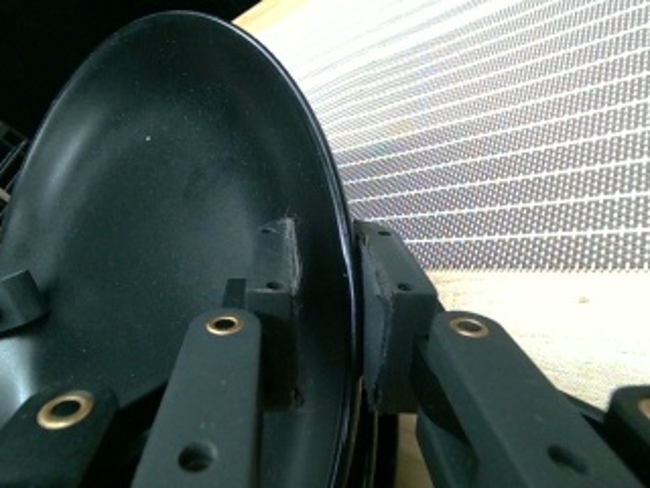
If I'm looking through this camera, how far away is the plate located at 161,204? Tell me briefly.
In this image, the depth of the plate located at 161,204 is roughly 17.6 centimetres.
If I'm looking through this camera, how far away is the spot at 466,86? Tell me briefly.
In this image, the depth of the spot at 466,86 is roughly 21.1 centimetres.
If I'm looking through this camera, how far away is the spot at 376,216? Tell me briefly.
In this image, the depth of the spot at 376,216 is roughly 19.8 centimetres.
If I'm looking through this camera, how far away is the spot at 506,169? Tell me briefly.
In this image, the depth of the spot at 506,169 is roughly 17.0 centimetres.
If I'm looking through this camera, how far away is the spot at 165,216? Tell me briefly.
In this image, the depth of the spot at 165,216 is roughly 17.4 centimetres.
